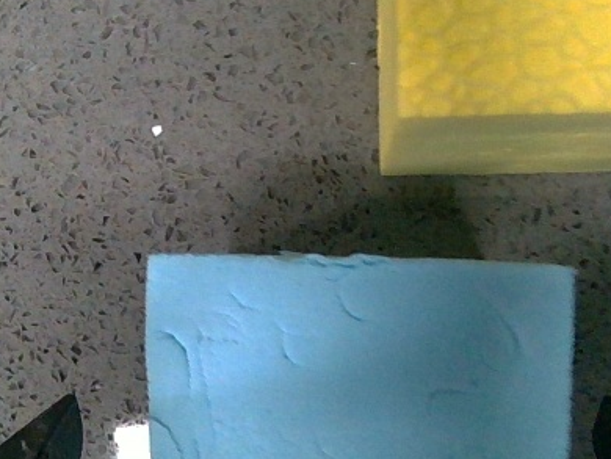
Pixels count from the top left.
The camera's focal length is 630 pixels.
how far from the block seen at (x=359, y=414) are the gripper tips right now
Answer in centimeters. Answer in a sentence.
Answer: The block seen at (x=359, y=414) is located 1.8cm from the end effector's fingertips.
